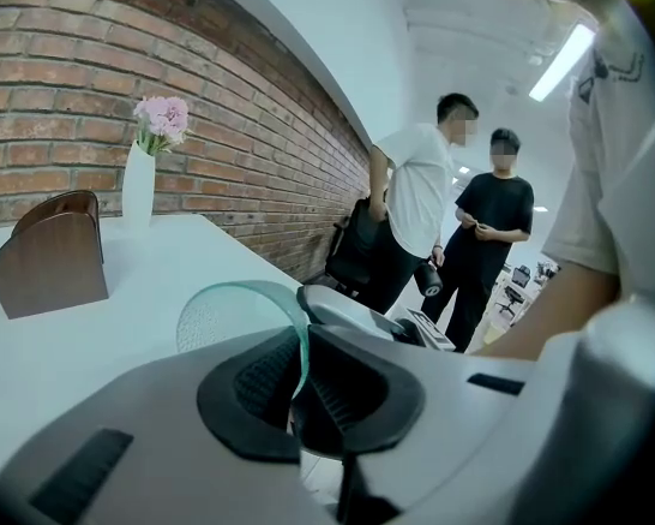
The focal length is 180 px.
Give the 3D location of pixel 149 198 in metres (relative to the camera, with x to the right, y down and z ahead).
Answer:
(-0.392, -0.133, 0.272)

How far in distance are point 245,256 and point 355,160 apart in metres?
1.407

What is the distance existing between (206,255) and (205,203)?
29.1cm

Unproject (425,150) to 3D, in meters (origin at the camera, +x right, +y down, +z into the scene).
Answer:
(0.409, -0.437, 0.617)

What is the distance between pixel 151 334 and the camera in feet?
0.465

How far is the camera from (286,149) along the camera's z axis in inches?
27.10

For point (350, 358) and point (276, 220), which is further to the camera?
point (276, 220)

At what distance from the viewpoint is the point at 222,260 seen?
32.9 cm

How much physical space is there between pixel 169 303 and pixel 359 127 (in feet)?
4.205

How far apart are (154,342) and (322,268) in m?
1.856

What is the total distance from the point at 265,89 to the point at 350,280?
1269 millimetres

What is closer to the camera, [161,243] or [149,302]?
[149,302]

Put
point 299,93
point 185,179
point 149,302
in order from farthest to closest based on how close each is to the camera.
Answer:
point 299,93, point 185,179, point 149,302

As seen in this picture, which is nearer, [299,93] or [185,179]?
[185,179]

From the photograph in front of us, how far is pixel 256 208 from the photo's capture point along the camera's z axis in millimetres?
711

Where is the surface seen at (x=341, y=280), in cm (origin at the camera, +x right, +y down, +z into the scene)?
(10.7, 14.0, 141.2)

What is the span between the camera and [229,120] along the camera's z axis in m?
0.411

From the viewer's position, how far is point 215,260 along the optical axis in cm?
31.9

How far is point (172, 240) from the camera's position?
1.002 feet

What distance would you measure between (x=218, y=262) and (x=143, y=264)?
0.139 m

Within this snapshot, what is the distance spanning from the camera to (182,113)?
22.4 centimetres

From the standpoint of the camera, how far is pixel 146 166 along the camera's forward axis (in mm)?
229

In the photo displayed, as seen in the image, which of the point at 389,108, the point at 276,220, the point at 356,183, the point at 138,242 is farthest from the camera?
the point at 356,183
